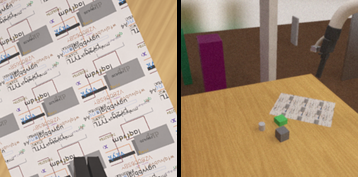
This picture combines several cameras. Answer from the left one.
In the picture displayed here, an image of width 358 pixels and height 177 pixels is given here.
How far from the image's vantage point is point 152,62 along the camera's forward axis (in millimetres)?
287

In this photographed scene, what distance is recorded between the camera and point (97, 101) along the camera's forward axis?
0.291 metres

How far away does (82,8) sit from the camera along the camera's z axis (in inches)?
11.70

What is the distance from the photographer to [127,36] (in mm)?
291

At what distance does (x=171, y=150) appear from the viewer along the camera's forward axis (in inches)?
11.07

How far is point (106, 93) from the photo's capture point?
290 mm

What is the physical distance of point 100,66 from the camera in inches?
11.51

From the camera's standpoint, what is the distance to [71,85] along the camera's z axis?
0.965 feet
